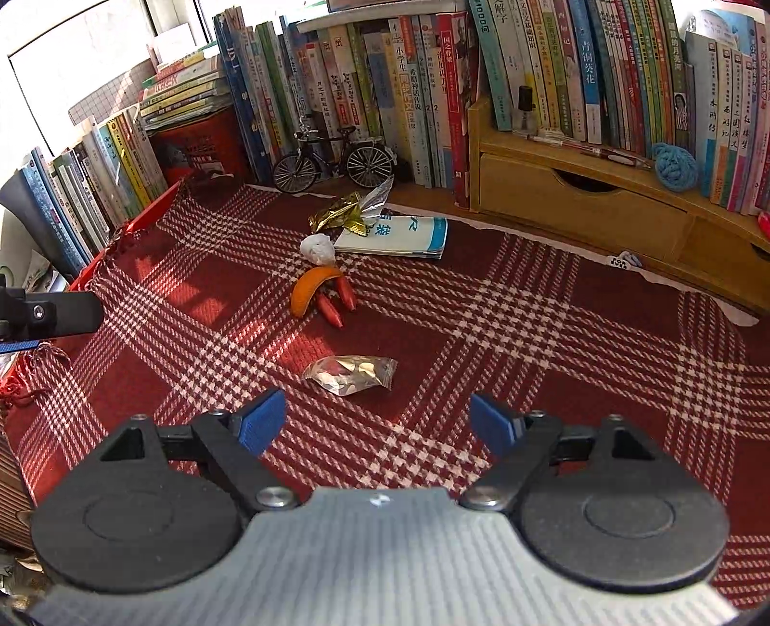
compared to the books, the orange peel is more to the left in this shot.
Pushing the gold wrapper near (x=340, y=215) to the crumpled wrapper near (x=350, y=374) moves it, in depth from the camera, closer
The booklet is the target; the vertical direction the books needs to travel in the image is down.
